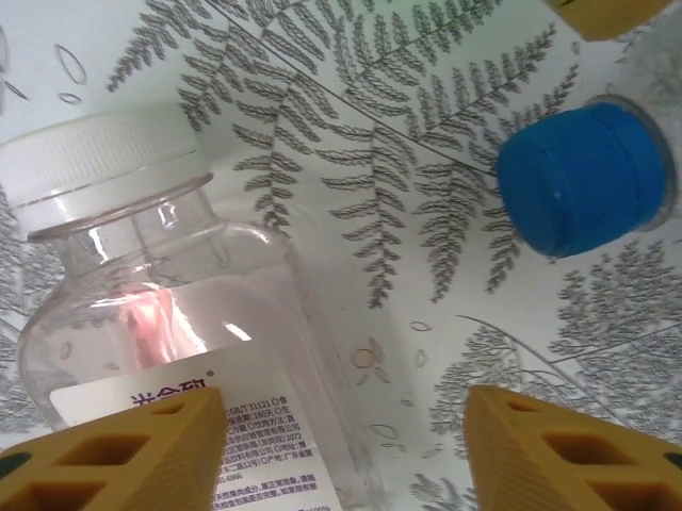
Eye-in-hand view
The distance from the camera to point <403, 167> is 120 mm.
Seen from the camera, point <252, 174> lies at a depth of 118 mm.
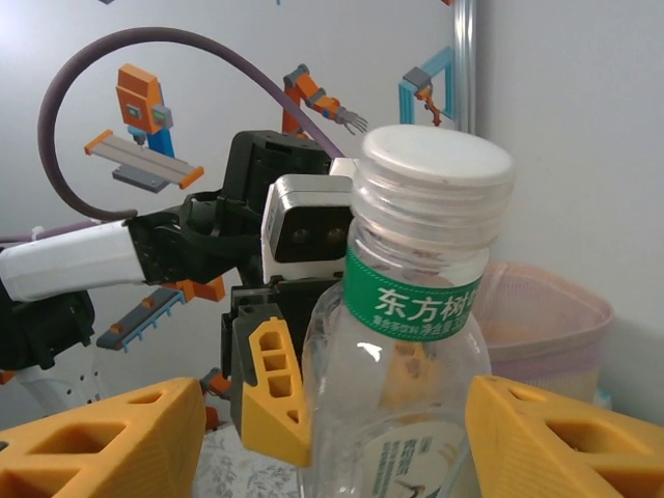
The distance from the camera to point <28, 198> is 649 mm.
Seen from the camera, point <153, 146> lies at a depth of 703 mm.
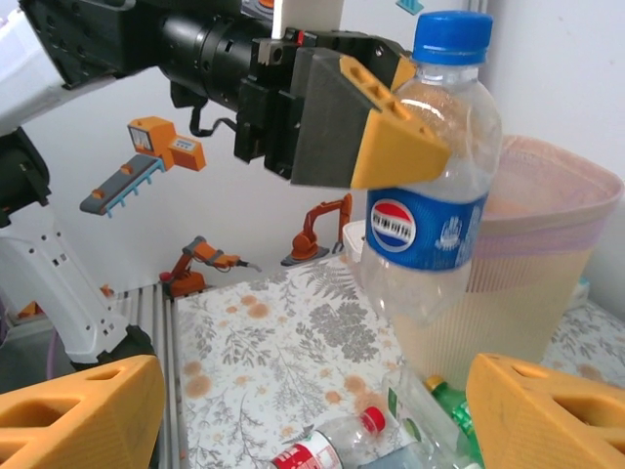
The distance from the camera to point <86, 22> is 222 mm.
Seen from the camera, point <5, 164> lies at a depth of 374 mm.
